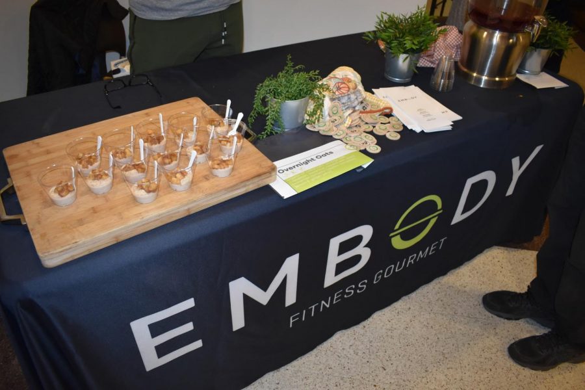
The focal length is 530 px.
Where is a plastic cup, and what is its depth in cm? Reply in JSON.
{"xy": [59, 184], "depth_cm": 108.1}
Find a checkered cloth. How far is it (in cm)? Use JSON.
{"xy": [443, 47], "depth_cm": 166.9}
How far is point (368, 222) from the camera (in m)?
1.379
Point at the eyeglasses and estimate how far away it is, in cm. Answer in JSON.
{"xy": [130, 83], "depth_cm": 152.1}
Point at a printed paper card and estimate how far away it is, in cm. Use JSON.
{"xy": [316, 168], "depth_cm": 124.1}
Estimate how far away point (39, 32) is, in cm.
214.9
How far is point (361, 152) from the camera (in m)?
1.309
